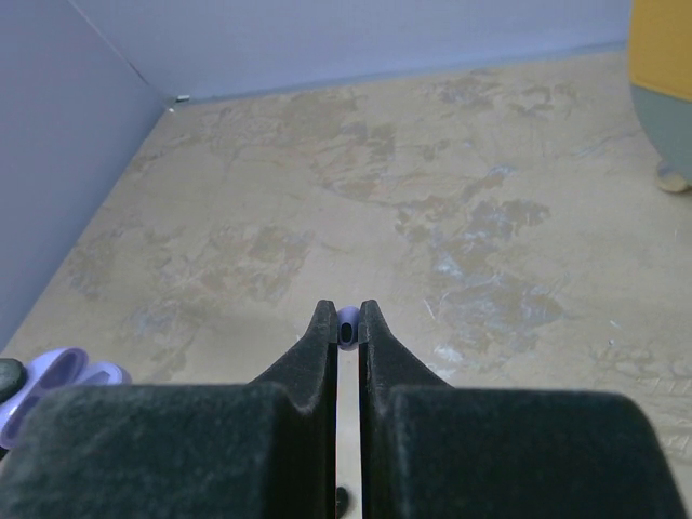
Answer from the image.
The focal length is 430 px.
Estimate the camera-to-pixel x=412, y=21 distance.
17.9 inches
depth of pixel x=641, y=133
13.1 inches
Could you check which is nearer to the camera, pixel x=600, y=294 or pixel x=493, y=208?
pixel x=600, y=294
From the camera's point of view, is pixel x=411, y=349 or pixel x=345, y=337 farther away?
pixel x=411, y=349
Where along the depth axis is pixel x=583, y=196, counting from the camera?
12.8 inches
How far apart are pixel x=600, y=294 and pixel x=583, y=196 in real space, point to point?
3.3 inches
